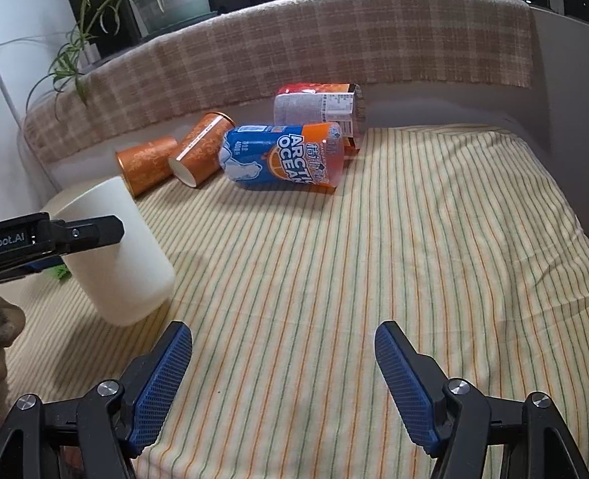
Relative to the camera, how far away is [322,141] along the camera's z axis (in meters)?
0.274

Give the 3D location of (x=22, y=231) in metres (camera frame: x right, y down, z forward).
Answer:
(-0.127, -0.004, 0.102)

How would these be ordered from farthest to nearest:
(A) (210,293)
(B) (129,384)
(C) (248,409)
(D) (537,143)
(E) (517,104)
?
(D) (537,143), (E) (517,104), (A) (210,293), (C) (248,409), (B) (129,384)

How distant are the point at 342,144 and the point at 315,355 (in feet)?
0.706

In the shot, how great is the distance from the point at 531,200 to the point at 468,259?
4.71 inches

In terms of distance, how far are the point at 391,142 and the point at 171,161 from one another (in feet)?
0.900

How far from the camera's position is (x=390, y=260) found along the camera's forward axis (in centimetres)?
23.3

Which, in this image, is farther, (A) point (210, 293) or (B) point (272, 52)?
(B) point (272, 52)

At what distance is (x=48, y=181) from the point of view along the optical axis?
0.548 m

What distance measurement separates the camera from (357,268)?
0.235 m

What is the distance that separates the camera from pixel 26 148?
0.478m

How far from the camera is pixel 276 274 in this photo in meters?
0.246

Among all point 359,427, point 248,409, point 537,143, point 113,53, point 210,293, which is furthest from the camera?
point 113,53

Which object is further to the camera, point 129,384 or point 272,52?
point 272,52

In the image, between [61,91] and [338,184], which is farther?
[61,91]

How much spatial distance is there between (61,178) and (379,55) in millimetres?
689

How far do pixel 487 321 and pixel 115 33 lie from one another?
128.0 centimetres

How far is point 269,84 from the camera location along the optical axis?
388 millimetres

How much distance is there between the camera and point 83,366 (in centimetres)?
20.8

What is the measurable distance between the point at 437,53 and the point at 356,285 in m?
0.327

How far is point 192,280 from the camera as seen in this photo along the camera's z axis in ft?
0.856

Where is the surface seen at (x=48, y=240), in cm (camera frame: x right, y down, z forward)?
(-11.6, 0.0, 11.2)

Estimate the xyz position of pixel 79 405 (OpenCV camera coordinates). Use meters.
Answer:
(-0.058, 0.045, 0.059)
